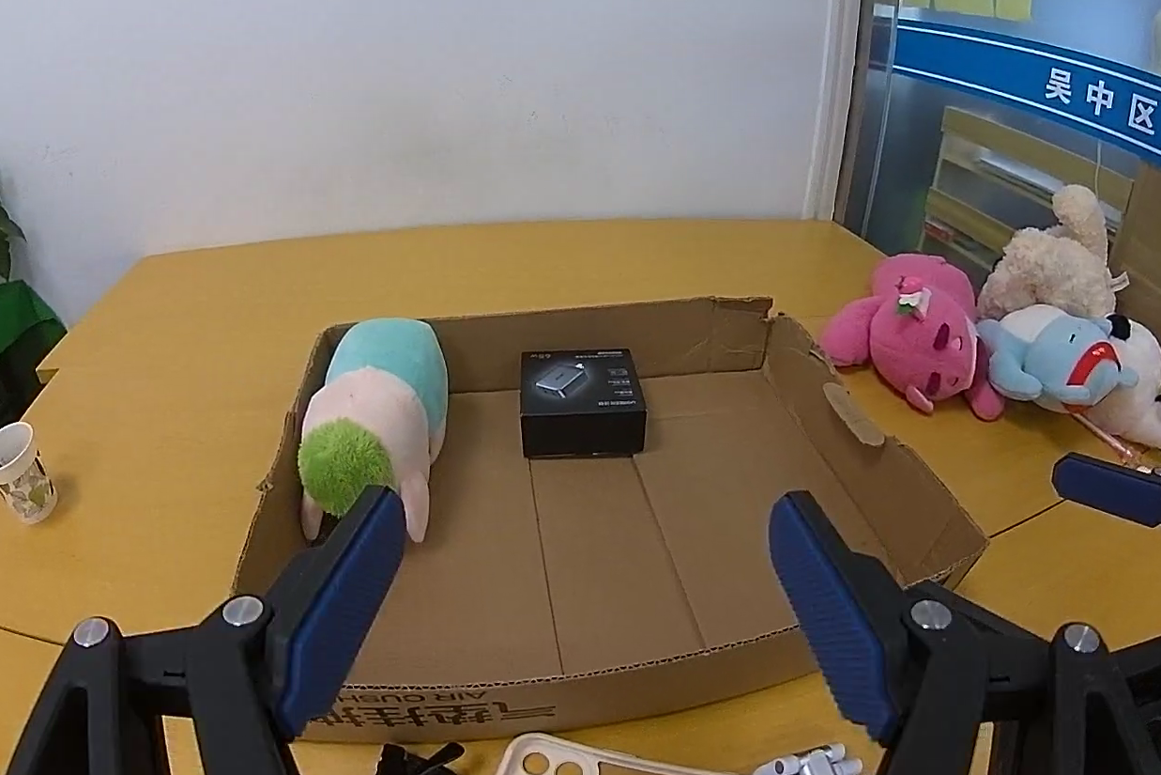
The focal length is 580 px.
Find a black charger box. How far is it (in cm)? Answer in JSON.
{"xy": [580, 401], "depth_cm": 46.4}
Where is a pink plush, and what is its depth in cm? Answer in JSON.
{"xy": [921, 333], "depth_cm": 52.2}
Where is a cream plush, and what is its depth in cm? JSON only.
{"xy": [1052, 258], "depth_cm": 50.5}
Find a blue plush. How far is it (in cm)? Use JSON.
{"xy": [1061, 357], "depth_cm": 45.4}
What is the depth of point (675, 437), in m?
0.50
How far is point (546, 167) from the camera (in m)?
0.96
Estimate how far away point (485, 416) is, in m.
0.51
